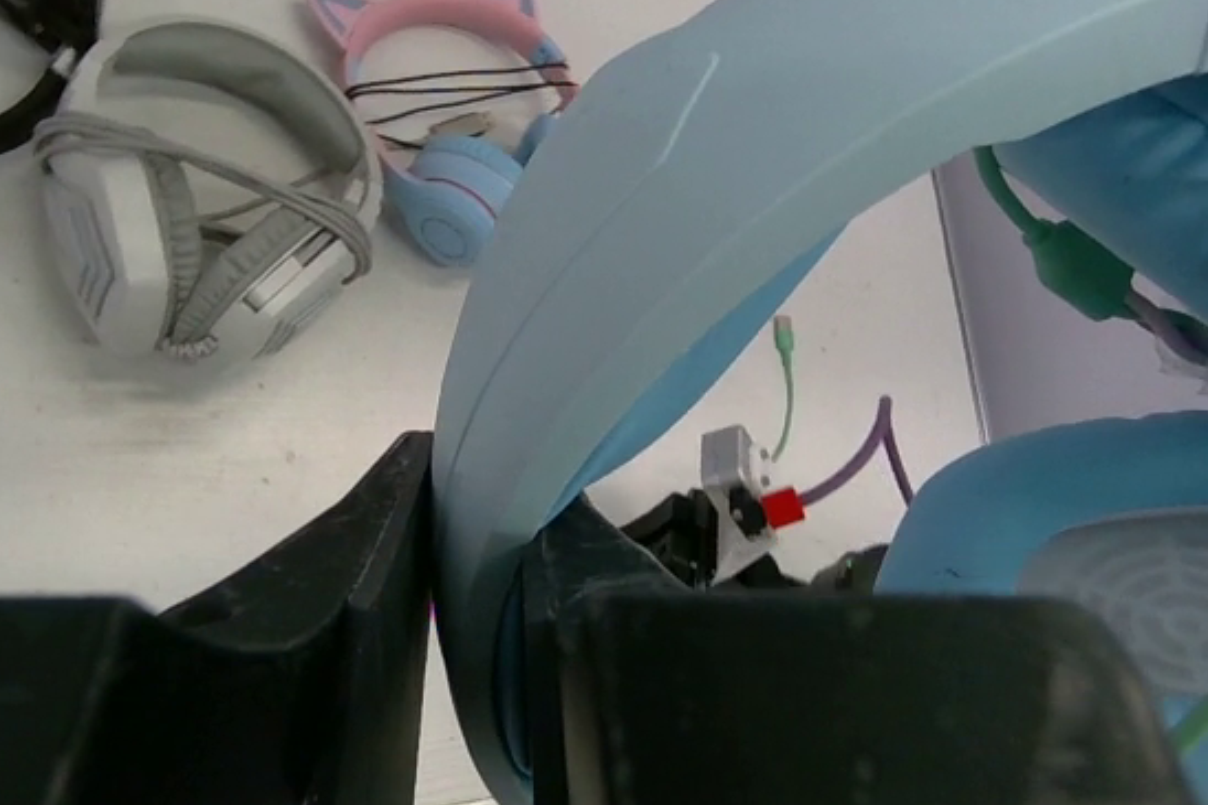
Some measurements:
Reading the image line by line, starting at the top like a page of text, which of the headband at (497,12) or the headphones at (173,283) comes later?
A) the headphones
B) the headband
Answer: A)
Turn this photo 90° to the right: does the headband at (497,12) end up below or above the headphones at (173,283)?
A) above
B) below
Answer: B)
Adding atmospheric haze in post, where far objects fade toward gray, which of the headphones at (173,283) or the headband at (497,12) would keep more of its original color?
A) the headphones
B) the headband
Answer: A)
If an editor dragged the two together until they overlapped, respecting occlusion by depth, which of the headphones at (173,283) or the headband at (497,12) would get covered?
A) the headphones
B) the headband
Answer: B)
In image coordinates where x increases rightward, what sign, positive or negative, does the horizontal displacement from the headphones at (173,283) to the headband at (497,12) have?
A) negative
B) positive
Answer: B)
